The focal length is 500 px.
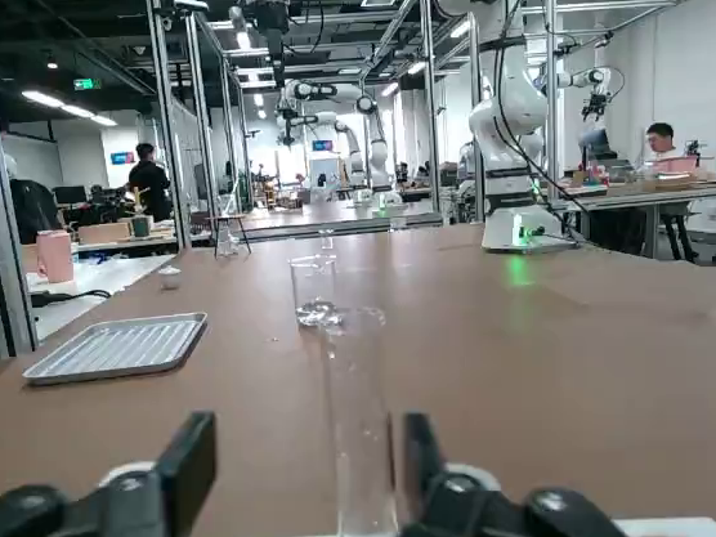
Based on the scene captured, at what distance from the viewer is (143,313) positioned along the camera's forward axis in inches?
36.46

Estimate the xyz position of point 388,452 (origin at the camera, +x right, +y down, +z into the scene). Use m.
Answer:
(0.009, 0.059, 0.159)

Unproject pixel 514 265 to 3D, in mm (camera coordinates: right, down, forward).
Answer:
(339, -5, 1099)

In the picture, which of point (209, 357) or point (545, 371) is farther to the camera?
point (209, 357)

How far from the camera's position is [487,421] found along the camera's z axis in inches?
17.14

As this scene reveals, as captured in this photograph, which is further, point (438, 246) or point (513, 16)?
point (438, 246)

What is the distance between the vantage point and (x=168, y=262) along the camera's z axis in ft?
5.260

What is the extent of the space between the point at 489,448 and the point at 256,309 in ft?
1.904

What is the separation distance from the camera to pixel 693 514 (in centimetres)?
30.7

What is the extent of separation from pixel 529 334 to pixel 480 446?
0.947 ft

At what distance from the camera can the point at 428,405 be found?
1.562 ft

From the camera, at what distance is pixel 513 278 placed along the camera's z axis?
97.2 centimetres

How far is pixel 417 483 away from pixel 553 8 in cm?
318.8

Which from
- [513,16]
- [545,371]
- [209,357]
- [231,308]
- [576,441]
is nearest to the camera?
[576,441]

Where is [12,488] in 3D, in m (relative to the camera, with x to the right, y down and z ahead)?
(-0.272, 0.173, 0.378)

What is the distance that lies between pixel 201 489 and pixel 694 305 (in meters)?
0.780

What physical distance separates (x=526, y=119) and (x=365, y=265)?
1.681ft

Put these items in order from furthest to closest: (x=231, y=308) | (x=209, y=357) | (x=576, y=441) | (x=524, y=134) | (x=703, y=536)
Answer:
(x=524, y=134) > (x=231, y=308) > (x=209, y=357) > (x=576, y=441) > (x=703, y=536)

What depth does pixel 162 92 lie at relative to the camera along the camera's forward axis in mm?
1988

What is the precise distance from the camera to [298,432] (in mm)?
440

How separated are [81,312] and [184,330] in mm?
385

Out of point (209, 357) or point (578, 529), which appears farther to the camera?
point (209, 357)

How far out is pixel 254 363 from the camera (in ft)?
2.024
